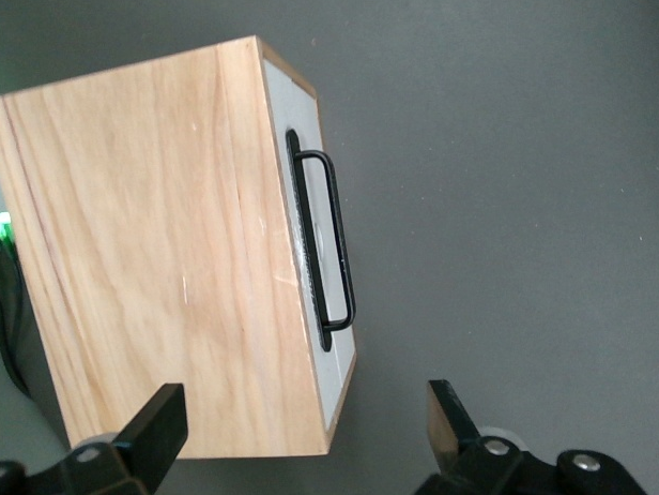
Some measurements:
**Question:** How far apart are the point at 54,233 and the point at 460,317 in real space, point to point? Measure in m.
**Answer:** About 0.452 m.

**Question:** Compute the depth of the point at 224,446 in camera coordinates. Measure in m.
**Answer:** Depth: 0.374 m.

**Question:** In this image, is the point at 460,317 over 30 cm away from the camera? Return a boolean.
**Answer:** true

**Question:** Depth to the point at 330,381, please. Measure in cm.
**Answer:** Around 39.3 cm.

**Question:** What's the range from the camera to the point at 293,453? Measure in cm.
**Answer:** 36.4 cm.

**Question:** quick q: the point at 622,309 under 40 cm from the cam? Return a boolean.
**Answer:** false

